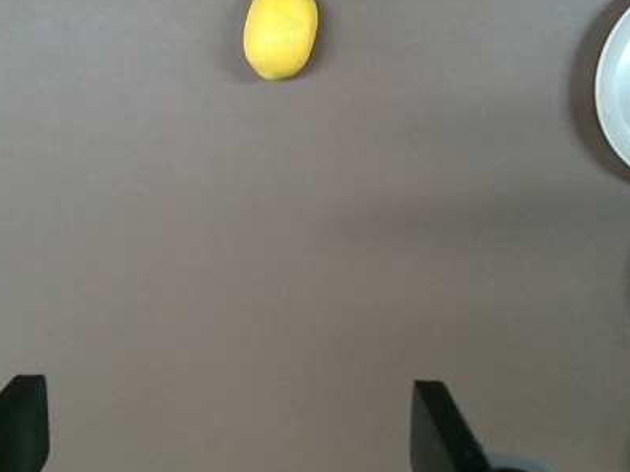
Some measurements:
Please tell me if, in the camera image, the end effector must shift up or down to be aimed at the lemon.

In image space, the end effector points at the lemon after moving up.

Work out how far the lemon is from the camera's viewpoint. Roughly is fine.

The distance between the lens and the lemon is 517 millimetres.

The lemon sideways from the fingers: how far? Roughly is fine.

The left/right gap between the gripper fingers and the lemon measures 19 millimetres right.

